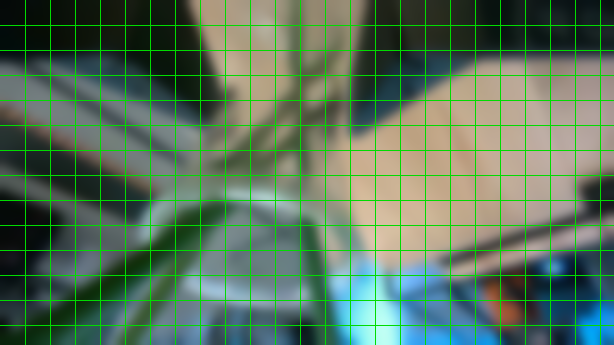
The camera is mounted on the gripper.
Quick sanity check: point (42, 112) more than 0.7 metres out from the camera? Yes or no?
Yes
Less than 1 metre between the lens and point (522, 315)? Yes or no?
No
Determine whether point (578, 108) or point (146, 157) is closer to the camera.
Point (578, 108)
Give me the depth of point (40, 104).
1.38 metres
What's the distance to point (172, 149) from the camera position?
1.56 metres
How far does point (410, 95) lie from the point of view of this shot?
0.07 metres
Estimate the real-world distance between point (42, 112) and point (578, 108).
1.86 metres
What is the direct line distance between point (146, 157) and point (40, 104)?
0.48 metres
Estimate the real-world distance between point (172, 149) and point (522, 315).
2.37 metres
